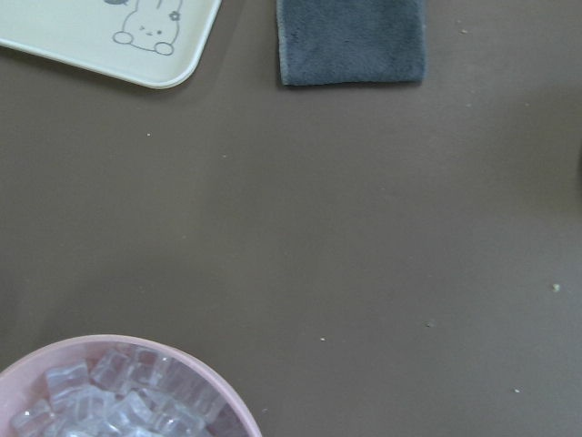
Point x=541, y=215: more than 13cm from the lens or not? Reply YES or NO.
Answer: YES
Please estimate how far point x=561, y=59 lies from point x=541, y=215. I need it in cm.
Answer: 13.5cm
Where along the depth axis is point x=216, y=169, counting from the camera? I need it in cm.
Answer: 35.8cm
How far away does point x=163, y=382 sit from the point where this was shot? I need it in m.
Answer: 0.268m
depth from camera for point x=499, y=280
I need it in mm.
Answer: 322mm
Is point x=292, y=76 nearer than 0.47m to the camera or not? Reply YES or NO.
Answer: YES
